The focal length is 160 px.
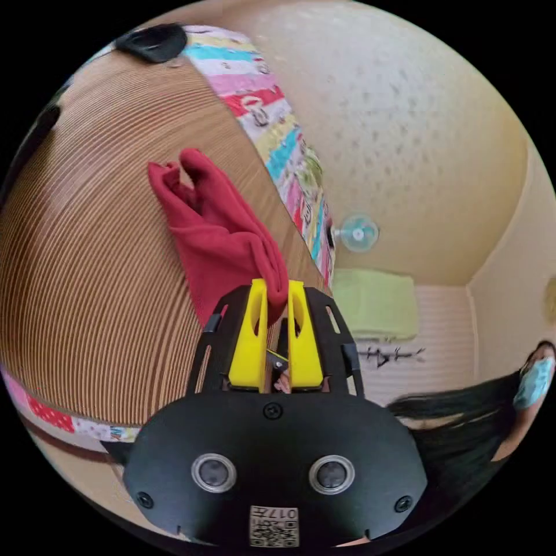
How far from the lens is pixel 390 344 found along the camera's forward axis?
2.14 metres

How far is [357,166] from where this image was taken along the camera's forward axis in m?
1.03

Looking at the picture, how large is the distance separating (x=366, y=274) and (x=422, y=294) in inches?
42.53

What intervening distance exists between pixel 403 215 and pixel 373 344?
192.7cm

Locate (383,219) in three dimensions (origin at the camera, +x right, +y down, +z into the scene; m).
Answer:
(1.058, -0.668, 1.415)

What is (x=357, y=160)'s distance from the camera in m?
0.98

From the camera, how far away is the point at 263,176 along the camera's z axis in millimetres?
535

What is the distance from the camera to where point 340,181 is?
3.967 ft

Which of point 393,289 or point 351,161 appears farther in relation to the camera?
point 393,289

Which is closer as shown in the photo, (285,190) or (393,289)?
(285,190)

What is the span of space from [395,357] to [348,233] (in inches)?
82.25

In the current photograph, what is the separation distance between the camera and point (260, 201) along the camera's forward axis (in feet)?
1.73

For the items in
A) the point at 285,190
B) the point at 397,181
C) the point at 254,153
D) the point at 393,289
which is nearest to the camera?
the point at 254,153

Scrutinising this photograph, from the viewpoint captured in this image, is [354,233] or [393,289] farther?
[393,289]

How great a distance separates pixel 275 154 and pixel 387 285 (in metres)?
2.35

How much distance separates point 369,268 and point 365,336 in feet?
3.30

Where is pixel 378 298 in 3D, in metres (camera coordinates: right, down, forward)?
(1.439, 0.211, 2.164)

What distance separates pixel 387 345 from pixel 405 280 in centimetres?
105.6

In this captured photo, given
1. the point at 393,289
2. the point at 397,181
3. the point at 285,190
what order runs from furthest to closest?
1. the point at 393,289
2. the point at 397,181
3. the point at 285,190

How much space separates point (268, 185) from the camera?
56.9 cm

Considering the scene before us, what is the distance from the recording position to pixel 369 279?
2287 mm

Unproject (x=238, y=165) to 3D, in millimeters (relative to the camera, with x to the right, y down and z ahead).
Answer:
(-131, -363, 416)

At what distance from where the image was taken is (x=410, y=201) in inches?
43.50
